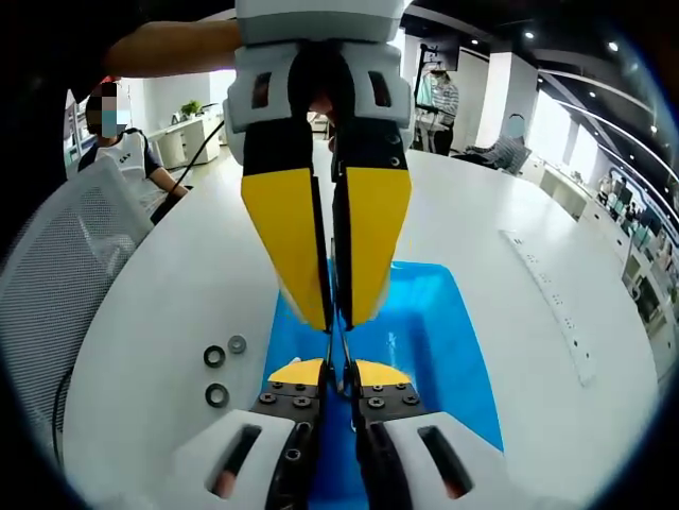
Need depth of the container at (434, 351) from the camera.
Options: 9.2 cm | 15.0 cm
=> 15.0 cm
Note to self: check how much farther point (473, 148) is from the camera than point (338, 293).
Options: 275.6 cm | 173.9 cm
=> 173.9 cm
Camera distance of point (216, 281)?
Options: 30.8 cm | 20.0 cm
=> 20.0 cm
How much distance lies between point (160, 286) and the container at (434, 351), point to point?
Options: 27.2 cm | 16.1 cm
=> 27.2 cm
What distance is point (410, 361) from the camera at?
Options: 15.3 cm | 52.6 cm | 28.3 cm | 8.2 cm
=> 15.3 cm
I want the one farther from the camera, point (160, 286) or point (195, 417).
Options: point (195, 417) | point (160, 286)
=> point (160, 286)
From where this photo was taken, how far away is point (417, 302)?
Options: 30.3 cm | 17.4 cm | 10.0 cm | 52.6 cm
=> 17.4 cm
Find the real distance, not the image one, between point (195, 417) and point (216, 281).
Options: 6.4 cm | 27.7 cm | 57.4 cm | 13.3 cm
=> 13.3 cm
